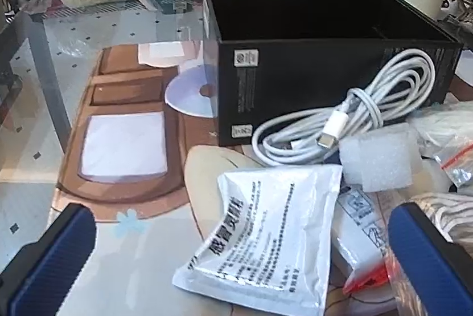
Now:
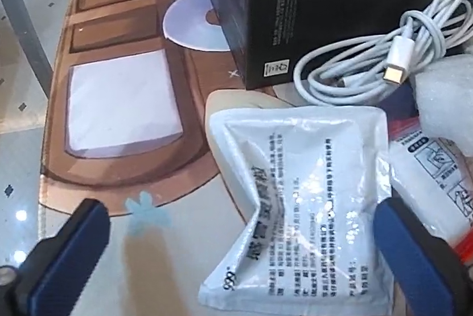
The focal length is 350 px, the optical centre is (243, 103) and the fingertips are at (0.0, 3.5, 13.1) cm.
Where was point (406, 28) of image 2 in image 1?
[344, 103]
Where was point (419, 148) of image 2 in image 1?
[342, 194]
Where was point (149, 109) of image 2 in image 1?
[144, 153]
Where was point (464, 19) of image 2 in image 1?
[407, 94]
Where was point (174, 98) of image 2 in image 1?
[165, 148]
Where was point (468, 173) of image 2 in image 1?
[381, 214]
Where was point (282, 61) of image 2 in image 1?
[245, 126]
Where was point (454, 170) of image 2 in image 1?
[370, 212]
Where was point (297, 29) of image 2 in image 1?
[256, 102]
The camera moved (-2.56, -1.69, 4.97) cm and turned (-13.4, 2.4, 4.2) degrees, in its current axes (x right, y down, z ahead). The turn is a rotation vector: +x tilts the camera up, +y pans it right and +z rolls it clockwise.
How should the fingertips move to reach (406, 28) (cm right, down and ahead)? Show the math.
Same point in image 1: (344, 103)
Lens distortion: too large to triangulate
Depth ≈ 14.9 cm
Right of the camera ≈ 7.7 cm
Down from the camera ≈ -3.5 cm
Offset = (right, down, depth) - fingertips = (7.7, -3.5, 14.9) - (0.0, 3.5, 13.1) = (7.7, -7.0, 1.8) cm
Is that point where the fingertips would close? no
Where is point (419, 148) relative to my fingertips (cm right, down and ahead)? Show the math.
Same point in image 1: (342, 194)
Lens distortion: too large to triangulate
Depth ≈ 12.5 cm
Right of the camera ≈ 6.9 cm
Down from the camera ≈ 1.7 cm
Offset = (right, down, depth) - fingertips = (6.9, 1.7, 12.5) - (0.0, 3.5, 13.1) = (6.9, -1.8, -0.6) cm
Is that point where the fingertips would close? no
